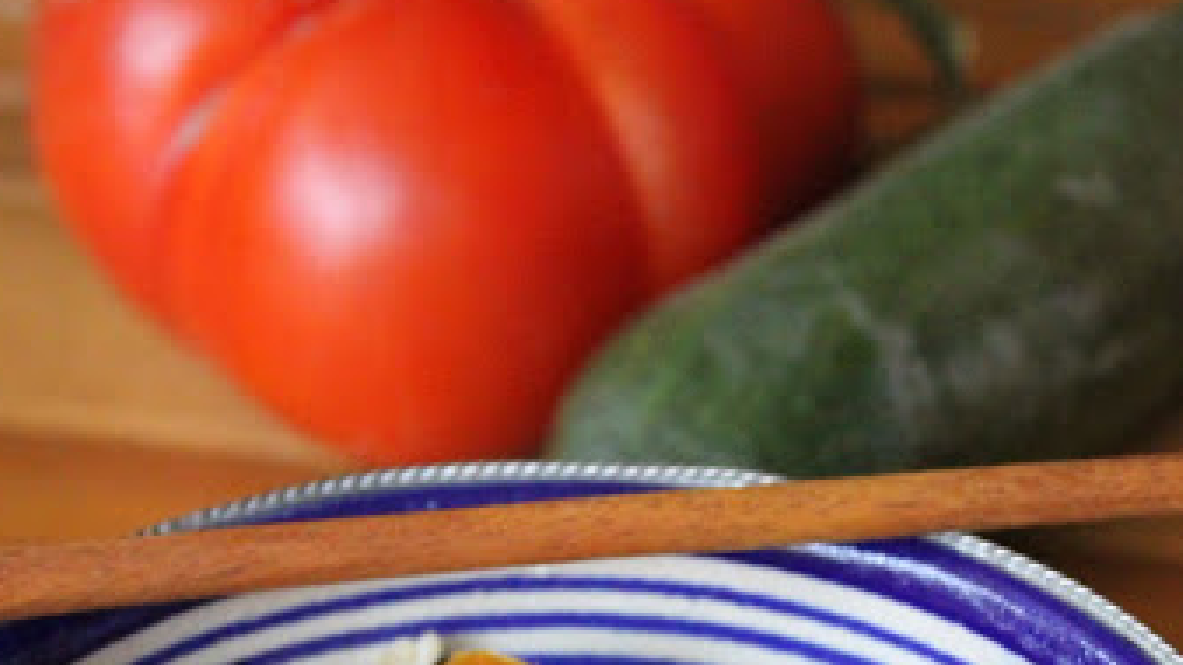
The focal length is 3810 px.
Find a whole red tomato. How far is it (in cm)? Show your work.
Pixel: (421, 131)
Edges: (36, 117), (848, 138)
Apparent span = √((848 - 36)² + (138 - 117)²) = 812 px
Real span ≈ 10.7 cm
Depth = focal length · real span / apparent span = 3810 · 10.7 / 812 = 50.2 cm
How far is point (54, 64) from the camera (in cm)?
53.3
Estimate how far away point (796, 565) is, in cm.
37.1
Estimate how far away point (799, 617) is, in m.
0.373
